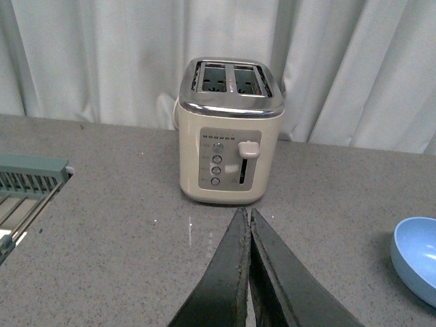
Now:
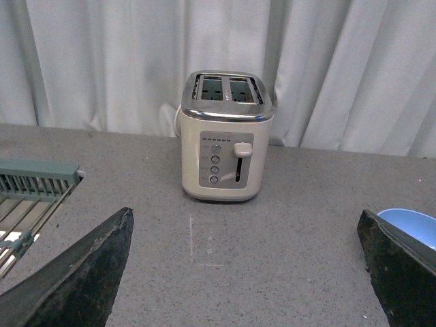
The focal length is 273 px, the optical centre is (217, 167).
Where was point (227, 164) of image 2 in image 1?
[230, 164]
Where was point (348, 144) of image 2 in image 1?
[361, 139]
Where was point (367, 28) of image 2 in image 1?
[390, 10]
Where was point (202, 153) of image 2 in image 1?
[203, 152]
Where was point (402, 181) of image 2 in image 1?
[419, 182]
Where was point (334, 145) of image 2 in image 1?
[345, 140]
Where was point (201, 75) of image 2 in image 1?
[202, 62]
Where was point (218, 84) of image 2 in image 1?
[221, 72]
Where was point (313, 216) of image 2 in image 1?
[324, 221]
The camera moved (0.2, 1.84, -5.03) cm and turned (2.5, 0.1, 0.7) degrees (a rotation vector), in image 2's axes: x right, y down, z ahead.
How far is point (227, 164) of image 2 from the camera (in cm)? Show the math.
Same point in image 1: (230, 164)
Lens distortion: small
Corrected for the turn = (230, 164) rotated by (-2.5, -0.1, -0.7) degrees = (230, 176)
Disparity in y = 176 - 164 = 12 px
Pixels from centre = 176 - 167 = 9 px
Depth = (focal length * move down - pixels from centre * move ahead) / disparity = (273 * 1.84 - 9 * (-5.03)) / 12 = (502.32 - (-45.27)) / 12 = 547.59 / 12 = 45.6 cm
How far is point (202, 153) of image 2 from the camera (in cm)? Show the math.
Same point in image 1: (203, 152)
Lens distortion: small
Corrected for the turn = (203, 152) rotated by (-2.5, -0.1, -0.7) degrees = (202, 164)
Disparity in y = 164 - 153 = 11 px
Pixels from centre = 164 - 167 = -3 px
Depth = (focal length * move down - pixels from centre * move ahead) / disparity = (273 * 1.84 - (-3) * (-5.03)) / 11 = (502.32 - 15.09) / 11 = 487.23 / 11 = 44.3 cm
